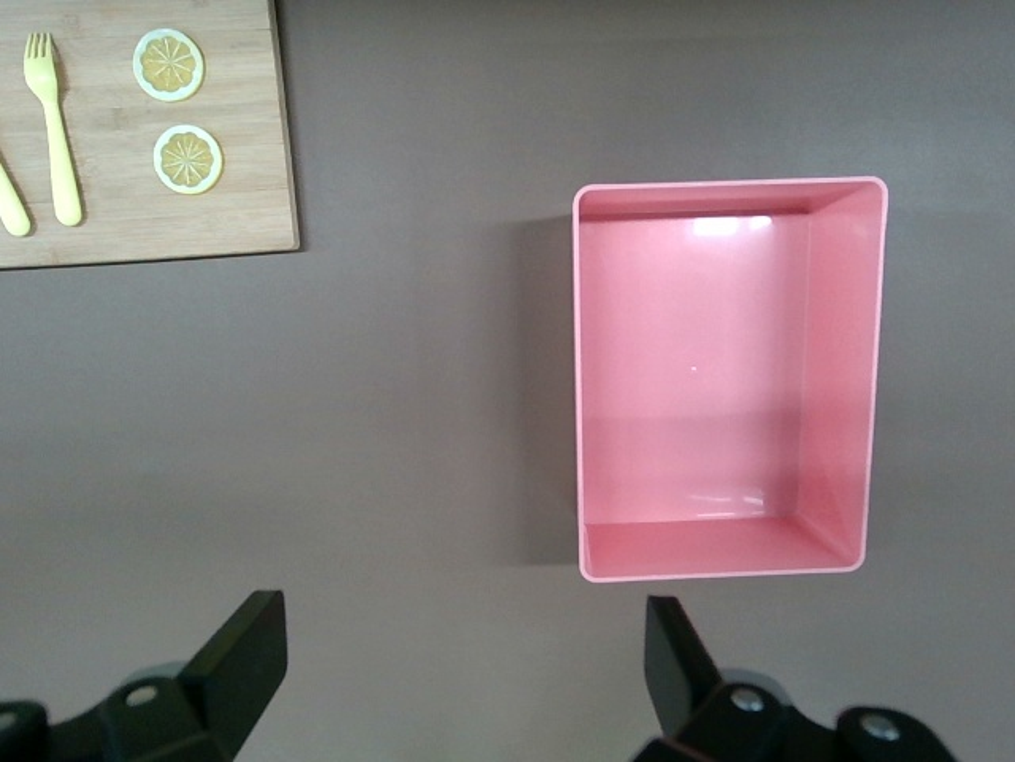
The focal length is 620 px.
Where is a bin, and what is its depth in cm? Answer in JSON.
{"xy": [698, 381], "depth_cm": 58.9}
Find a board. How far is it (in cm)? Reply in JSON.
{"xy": [238, 223], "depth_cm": 55.0}
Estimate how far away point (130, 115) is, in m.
0.532
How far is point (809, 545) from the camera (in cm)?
55.3
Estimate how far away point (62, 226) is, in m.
0.548
